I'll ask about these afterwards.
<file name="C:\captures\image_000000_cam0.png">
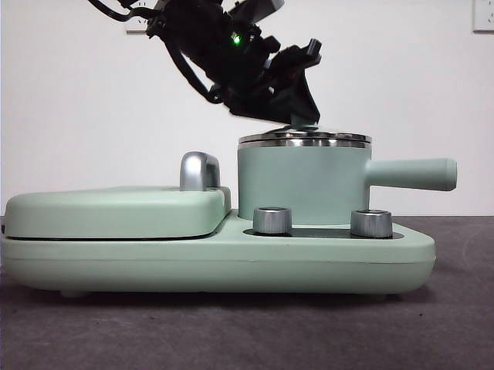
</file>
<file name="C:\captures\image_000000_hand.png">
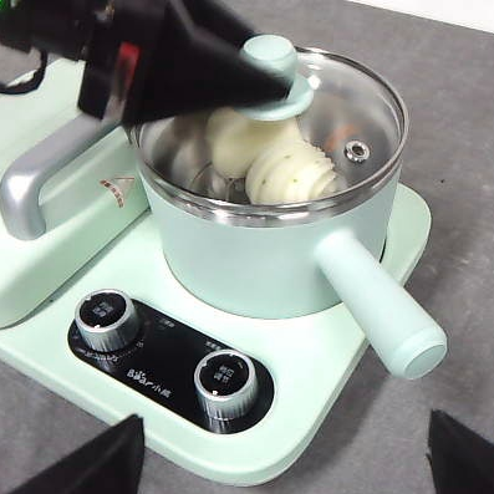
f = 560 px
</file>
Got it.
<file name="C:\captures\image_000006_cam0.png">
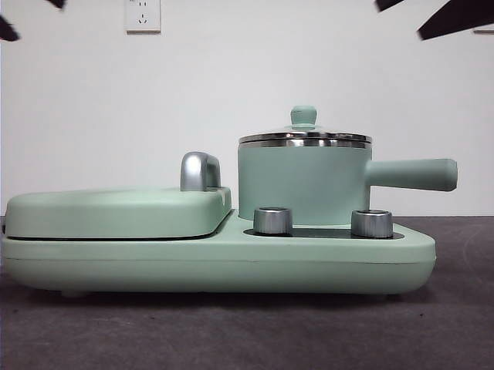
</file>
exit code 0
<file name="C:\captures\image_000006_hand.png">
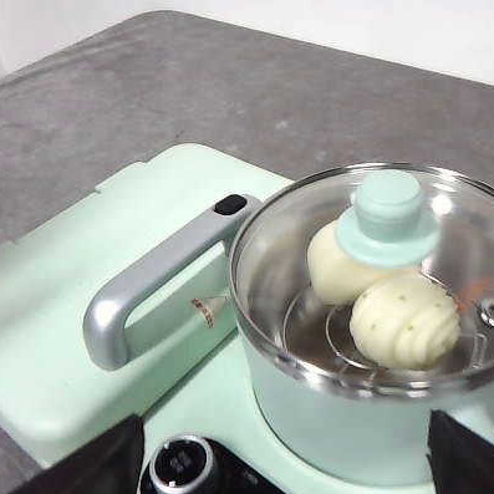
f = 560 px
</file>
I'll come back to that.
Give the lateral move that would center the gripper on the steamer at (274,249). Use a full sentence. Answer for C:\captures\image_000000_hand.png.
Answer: With respect to the gripper tips, the lateral displacement of the steamer at (274,249) is 5mm to the left.
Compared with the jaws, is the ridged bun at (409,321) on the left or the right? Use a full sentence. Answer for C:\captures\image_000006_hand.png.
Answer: Relative to the end effector, the ridged bun at (409,321) falls on the right.
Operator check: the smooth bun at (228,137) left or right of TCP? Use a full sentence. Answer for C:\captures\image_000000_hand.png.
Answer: Horizontally, the smooth bun at (228,137) is offset from the gripper to the left.
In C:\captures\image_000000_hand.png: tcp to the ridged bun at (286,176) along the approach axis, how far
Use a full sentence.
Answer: The remaining forward travel before the fingers are even with the ridged bun at (286,176) is 227mm.
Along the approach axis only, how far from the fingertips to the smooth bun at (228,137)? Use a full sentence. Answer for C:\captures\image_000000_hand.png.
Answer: Counting only the direction the gripper points, the smooth bun at (228,137) is ahead of the jaw tips by 262mm.
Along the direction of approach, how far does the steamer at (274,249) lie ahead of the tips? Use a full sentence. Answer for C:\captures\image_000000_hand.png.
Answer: The forward distance from the fingertips along the gripper's pointing direction to the steamer at (274,249) is 179mm.
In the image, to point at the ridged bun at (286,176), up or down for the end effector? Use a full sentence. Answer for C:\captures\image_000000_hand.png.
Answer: In the wrist camera frame, the gripper points at the ridged bun at (286,176) by going up.
